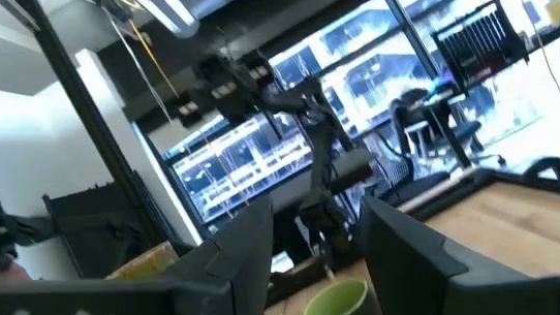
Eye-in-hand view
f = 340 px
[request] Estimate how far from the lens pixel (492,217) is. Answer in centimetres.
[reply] Pixel (492,217) has a depth from the camera of 60.6 cm.
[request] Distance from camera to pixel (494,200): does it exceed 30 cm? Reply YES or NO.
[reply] YES.
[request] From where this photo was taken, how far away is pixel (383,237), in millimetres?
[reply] The camera is separated from pixel (383,237) by 84 mm.
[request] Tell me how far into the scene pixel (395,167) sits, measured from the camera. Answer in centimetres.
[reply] The z-distance from the camera to pixel (395,167) is 327.5 cm.
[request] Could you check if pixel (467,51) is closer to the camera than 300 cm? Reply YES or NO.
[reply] YES.
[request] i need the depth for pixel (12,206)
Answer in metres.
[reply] Pixel (12,206) appears at a camera distance of 2.905 m.
